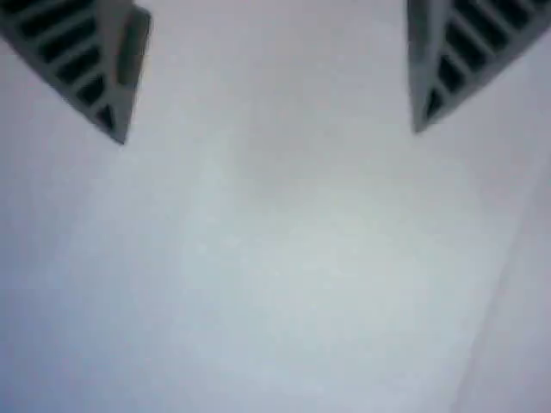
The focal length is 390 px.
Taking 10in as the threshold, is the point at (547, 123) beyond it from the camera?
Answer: No.
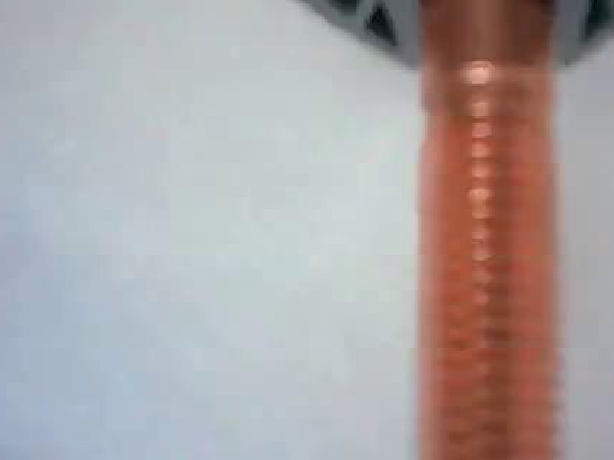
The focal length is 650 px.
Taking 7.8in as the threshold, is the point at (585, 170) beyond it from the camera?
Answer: No.
